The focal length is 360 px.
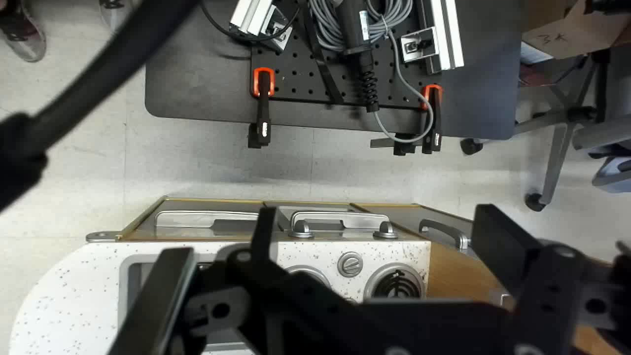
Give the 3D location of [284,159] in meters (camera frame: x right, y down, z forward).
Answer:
(-0.107, -0.067, 1.295)

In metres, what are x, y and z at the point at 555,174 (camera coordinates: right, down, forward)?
(0.948, -0.015, 1.426)

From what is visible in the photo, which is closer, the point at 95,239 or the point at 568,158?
the point at 95,239

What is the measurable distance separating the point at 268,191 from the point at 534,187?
44.39 inches

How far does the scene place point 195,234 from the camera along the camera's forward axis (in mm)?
754

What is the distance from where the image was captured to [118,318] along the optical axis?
644mm

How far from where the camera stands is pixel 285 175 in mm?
1299

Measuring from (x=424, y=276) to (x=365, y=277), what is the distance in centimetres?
13.3

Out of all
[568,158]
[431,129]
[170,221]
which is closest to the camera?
[431,129]

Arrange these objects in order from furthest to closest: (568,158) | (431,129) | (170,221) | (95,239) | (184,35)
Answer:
(568,158) > (170,221) > (95,239) > (431,129) > (184,35)

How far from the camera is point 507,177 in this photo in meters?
1.50

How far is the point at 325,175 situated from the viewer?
4.369 ft

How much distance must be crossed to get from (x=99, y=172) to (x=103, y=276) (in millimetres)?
647

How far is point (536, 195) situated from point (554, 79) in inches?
21.20

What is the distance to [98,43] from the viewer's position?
3.741 feet

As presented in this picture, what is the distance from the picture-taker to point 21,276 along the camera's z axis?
3.728 feet

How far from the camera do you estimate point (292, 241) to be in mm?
716

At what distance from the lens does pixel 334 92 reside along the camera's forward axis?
545 mm

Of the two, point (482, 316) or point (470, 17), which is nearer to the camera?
point (482, 316)

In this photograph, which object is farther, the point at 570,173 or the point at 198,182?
the point at 570,173

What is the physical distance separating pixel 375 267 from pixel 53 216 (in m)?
1.03

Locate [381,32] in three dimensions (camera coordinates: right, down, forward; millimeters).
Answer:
(99, -216, 535)

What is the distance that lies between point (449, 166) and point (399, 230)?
2.187ft
